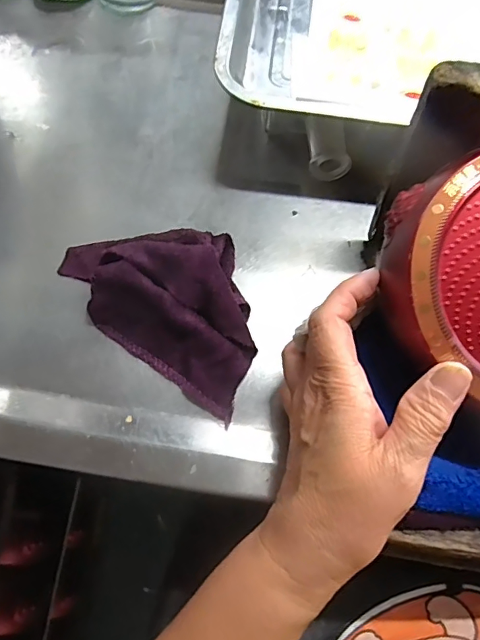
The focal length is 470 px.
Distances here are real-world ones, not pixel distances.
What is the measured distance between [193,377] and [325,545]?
0.473 feet

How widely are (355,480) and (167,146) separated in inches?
11.72

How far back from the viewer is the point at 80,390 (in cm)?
31.8

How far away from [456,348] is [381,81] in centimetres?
22.9

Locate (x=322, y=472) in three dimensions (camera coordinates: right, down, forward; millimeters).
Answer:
(37, 68, 210)

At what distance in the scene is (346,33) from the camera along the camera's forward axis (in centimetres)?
37.0

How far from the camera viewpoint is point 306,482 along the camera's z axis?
0.214 m

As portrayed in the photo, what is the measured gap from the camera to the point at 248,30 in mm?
348

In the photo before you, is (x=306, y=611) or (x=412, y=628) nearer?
(x=306, y=611)

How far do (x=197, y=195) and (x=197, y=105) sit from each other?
0.310 feet

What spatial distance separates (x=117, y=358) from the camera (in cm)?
32.3

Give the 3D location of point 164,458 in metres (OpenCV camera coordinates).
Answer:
(-0.047, 0.086, 0.295)

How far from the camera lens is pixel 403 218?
23.9 cm

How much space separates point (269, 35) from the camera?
36.5cm

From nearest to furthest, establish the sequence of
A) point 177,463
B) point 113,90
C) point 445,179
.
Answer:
point 445,179, point 177,463, point 113,90

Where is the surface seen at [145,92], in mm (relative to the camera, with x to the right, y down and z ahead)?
(-84, -202, 420)

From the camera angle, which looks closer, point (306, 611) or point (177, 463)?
point (306, 611)

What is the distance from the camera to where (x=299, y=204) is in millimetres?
372

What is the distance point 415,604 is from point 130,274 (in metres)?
0.286

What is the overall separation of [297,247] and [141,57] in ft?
0.795

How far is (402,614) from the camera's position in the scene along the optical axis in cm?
30.7

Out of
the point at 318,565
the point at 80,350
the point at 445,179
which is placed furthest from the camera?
the point at 80,350

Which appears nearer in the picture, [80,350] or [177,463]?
[177,463]
